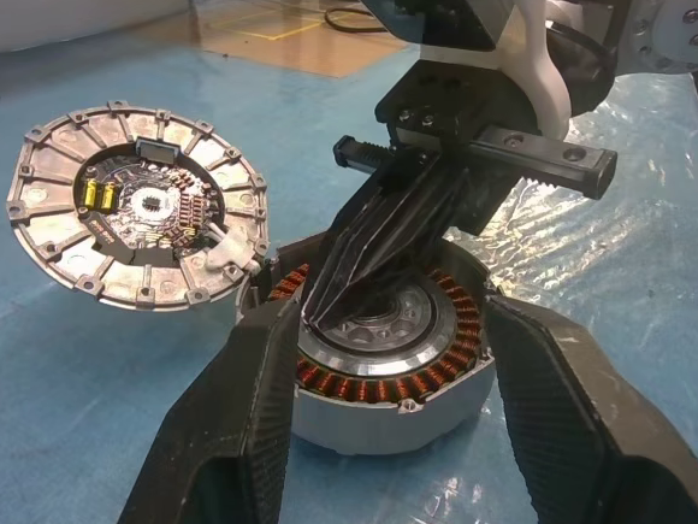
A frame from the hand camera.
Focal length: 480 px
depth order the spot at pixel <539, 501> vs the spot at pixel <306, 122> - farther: the spot at pixel <306, 122>
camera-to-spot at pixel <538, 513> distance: 3.1 in
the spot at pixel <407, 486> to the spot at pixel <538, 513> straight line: 3.4 in
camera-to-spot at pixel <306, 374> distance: 5.8 in
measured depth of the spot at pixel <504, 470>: 6.5 in
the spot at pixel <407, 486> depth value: 6.2 in
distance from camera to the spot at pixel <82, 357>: 7.7 in
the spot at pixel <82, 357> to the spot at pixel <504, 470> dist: 6.8 in
